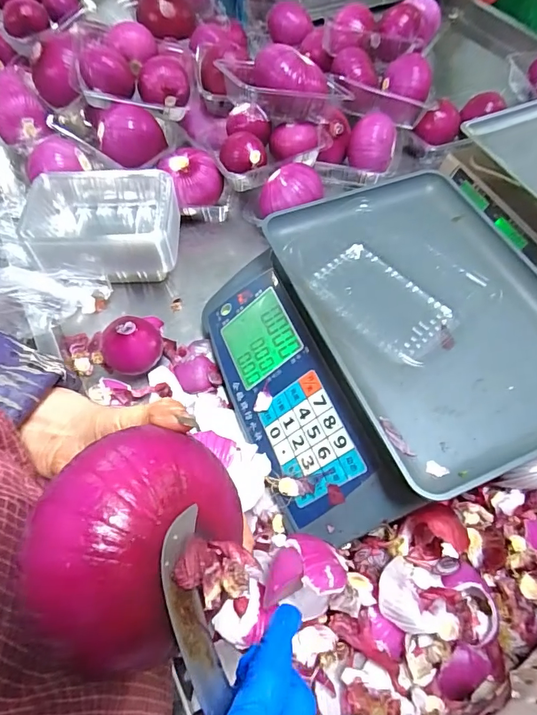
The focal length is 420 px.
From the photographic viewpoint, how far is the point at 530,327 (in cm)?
42.1

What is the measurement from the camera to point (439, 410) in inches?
14.71

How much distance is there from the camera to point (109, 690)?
0.206 metres

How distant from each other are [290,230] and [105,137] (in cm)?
32.5

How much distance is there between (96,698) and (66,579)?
0.260 ft

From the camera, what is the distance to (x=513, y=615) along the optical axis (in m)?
0.390

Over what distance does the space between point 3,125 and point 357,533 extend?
77.9cm

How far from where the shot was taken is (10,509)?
7.99 inches

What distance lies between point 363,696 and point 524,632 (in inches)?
6.51

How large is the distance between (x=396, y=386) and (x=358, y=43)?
62.2cm

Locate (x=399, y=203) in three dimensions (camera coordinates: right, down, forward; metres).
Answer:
(0.157, -0.184, 0.504)

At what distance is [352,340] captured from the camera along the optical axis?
16.12 inches

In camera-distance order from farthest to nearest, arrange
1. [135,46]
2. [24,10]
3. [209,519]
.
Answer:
[24,10], [135,46], [209,519]

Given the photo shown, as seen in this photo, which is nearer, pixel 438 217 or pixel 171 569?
pixel 171 569

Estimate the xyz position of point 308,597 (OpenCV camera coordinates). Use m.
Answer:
(0.036, 0.214, 0.375)

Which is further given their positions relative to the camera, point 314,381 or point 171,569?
point 314,381

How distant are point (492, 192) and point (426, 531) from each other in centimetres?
46.7

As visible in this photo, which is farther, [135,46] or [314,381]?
[135,46]

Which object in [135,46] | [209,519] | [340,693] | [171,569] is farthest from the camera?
[135,46]

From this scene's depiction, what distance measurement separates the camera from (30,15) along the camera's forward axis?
683mm

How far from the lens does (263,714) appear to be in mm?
181

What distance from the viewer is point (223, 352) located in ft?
1.655

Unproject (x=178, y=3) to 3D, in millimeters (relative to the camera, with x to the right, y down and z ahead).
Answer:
(-156, -614, 728)
